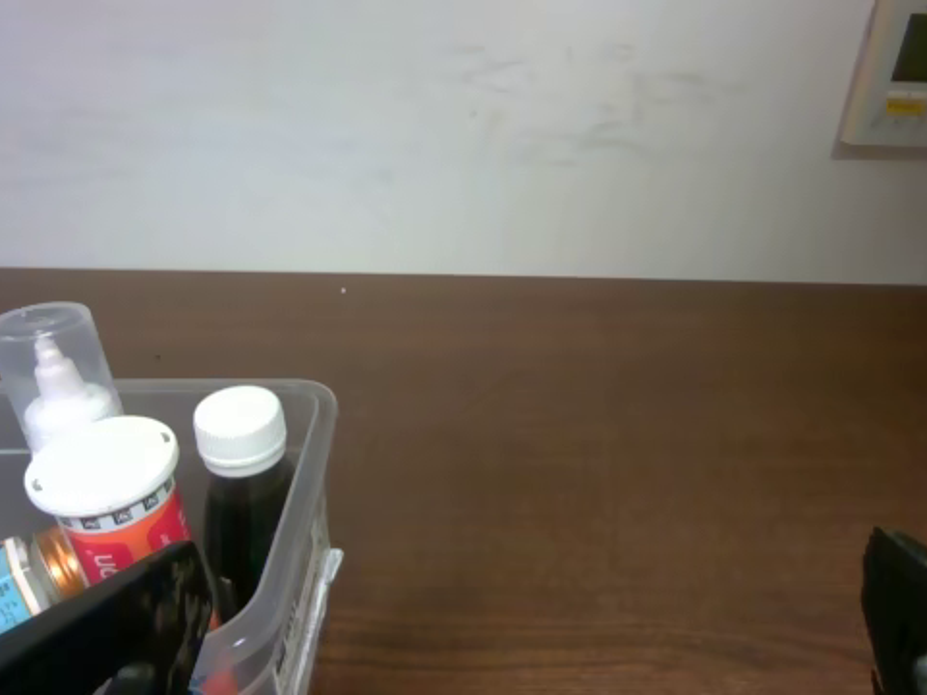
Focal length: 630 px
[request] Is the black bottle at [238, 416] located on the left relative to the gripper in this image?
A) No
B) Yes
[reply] B
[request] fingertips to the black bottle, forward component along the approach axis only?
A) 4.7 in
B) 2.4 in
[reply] A
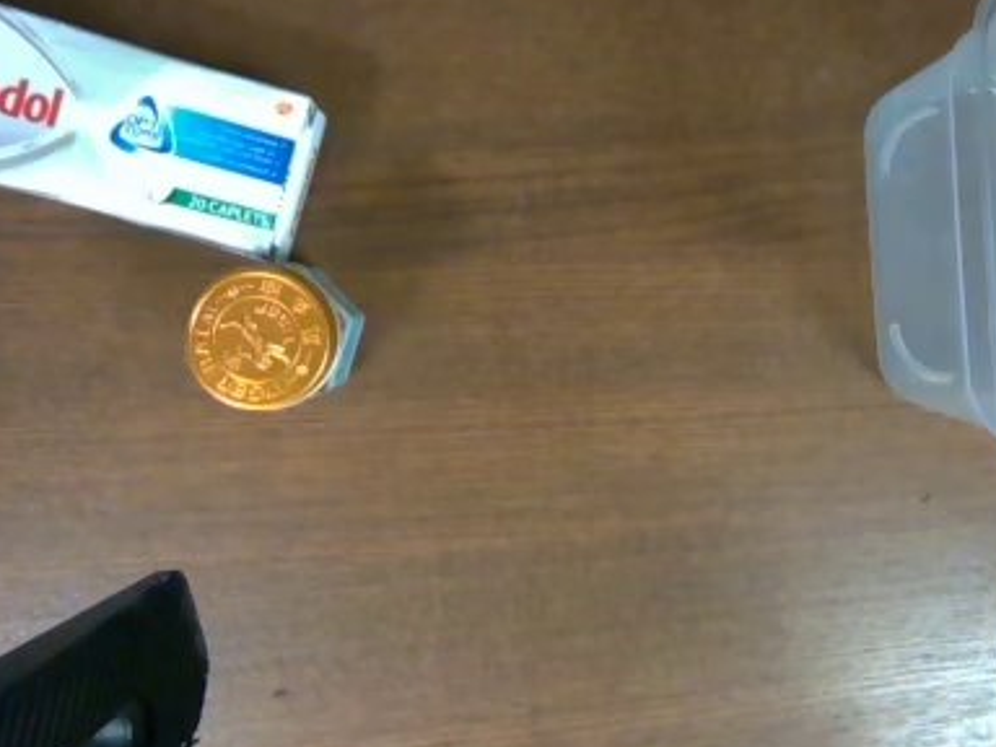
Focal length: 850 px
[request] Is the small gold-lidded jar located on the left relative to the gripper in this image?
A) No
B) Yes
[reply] B
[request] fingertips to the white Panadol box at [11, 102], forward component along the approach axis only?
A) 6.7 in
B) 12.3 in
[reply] A
